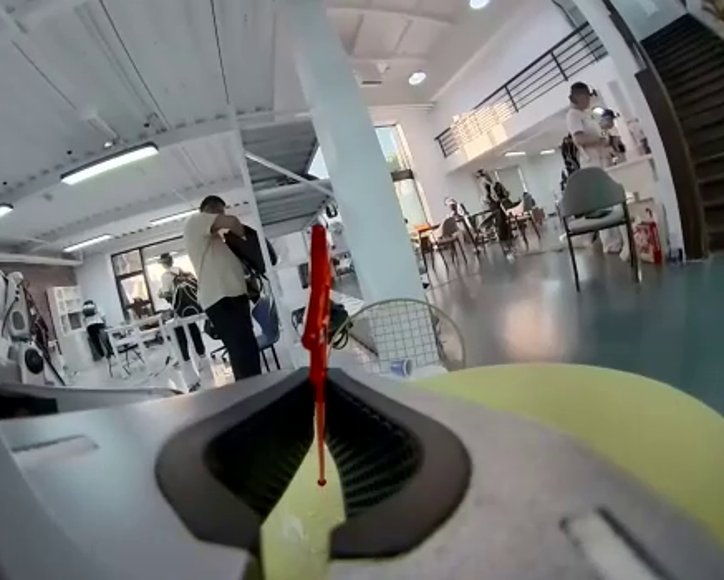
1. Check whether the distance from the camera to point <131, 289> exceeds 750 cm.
no
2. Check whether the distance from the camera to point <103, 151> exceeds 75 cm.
yes
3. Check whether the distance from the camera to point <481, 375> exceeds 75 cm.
no
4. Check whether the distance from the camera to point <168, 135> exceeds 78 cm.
yes
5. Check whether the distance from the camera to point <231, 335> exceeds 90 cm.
yes
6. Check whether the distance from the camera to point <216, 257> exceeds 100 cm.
yes
